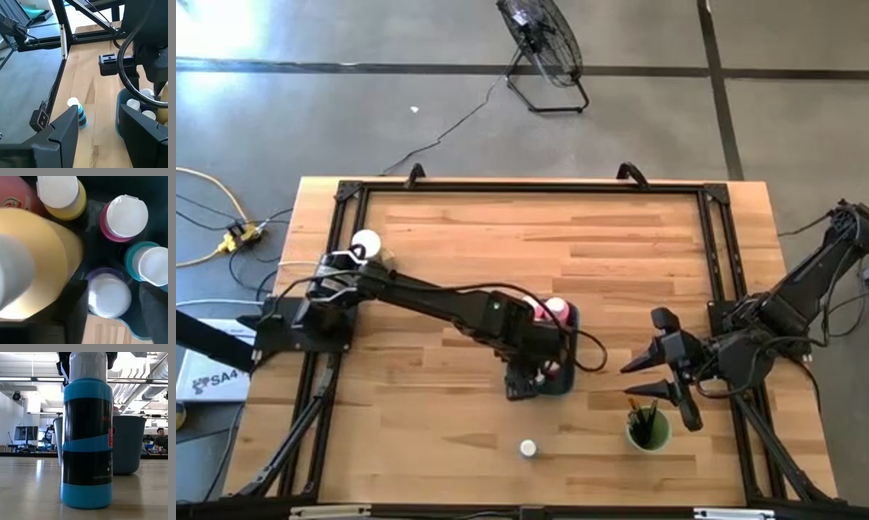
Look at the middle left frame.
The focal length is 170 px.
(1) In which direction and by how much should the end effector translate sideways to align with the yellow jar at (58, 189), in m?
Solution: 0.036m left
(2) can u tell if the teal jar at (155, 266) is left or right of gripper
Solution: right
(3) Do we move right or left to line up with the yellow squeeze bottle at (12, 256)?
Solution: left
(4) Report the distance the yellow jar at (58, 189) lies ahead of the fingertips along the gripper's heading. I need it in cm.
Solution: 1.6cm
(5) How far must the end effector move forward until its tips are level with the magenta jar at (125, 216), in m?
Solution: 0.013m
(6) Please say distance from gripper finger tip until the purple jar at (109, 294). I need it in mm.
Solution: 4mm
